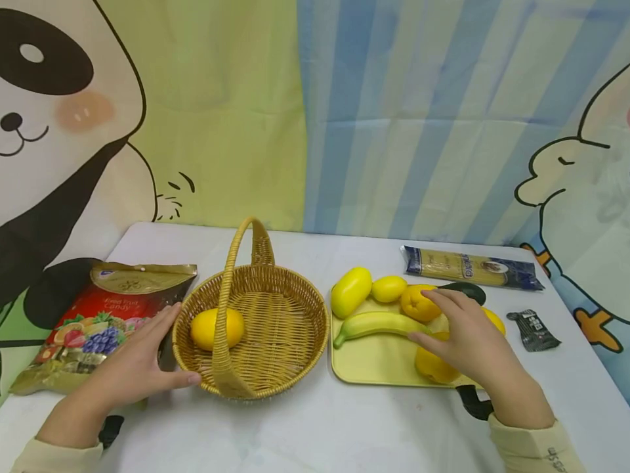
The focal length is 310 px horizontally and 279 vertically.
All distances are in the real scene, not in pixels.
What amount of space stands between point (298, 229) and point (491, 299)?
1.500 ft

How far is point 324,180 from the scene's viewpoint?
61.9 cm

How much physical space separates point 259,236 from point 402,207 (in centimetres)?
36.6

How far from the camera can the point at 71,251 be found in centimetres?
56.8

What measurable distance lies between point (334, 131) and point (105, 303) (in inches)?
20.96

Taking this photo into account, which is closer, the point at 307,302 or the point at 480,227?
the point at 307,302

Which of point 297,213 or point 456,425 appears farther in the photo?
point 297,213

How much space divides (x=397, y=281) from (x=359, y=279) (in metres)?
0.08

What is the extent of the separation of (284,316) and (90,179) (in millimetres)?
476

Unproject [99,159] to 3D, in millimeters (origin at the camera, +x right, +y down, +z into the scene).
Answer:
(-420, -165, 586)

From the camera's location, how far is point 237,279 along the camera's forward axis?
60.2 centimetres

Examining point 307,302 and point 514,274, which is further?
point 514,274

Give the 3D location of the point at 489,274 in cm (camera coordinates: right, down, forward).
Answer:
(38.1, 9.2, 68.1)

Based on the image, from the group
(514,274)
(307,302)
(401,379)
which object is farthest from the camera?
(514,274)

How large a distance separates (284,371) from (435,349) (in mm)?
246

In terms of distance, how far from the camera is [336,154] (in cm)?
58.0

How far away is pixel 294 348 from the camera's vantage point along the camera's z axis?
54.4 cm

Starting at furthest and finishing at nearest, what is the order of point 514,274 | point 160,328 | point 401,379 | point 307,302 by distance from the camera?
point 514,274, point 307,302, point 401,379, point 160,328

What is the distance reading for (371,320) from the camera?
0.57m

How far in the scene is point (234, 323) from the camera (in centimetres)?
51.1

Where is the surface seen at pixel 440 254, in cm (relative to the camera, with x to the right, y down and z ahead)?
(29.0, 4.6, 72.2)

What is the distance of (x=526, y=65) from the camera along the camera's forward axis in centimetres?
51.3

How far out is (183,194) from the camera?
69.8cm
